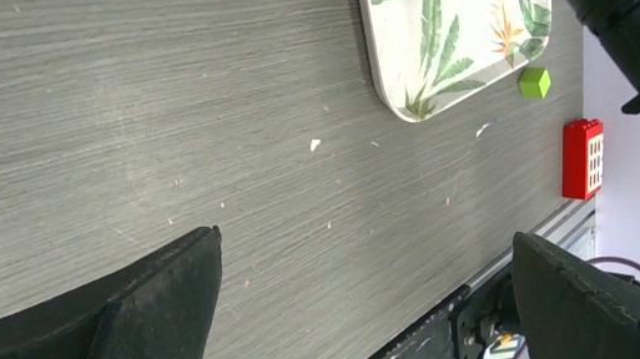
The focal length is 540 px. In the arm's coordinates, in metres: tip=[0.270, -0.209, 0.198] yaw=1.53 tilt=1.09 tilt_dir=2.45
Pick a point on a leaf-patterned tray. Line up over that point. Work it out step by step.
Leaf-patterned tray: at (457, 31)
Where the gripper would land: (90, 186)
Offset right in the image ≈ 0.320 m
Offset up in the image ≈ 0.114 m
Image right, in the arm's axes = (cos(yaw), sin(yaw)) = (cos(1.53), sin(1.53)) = (0.041, 0.999)
Image up, in the arm's axes = (-sin(yaw), cos(yaw)) = (-0.999, 0.041)
Move = offset right * image right + offset up * image up = 0.320 * (0.041, 0.999) + 0.114 * (-0.999, 0.041) = (-0.101, 0.324) m
Goal = tip + move = (0.270, -0.209) + (-0.101, 0.324) = (0.169, 0.115) m
Distance to move = sqrt((-0.101)^2 + 0.324^2) = 0.339 m
Lined up to begin with (within 0.02 m)? 0.339 >= 0.02, so no
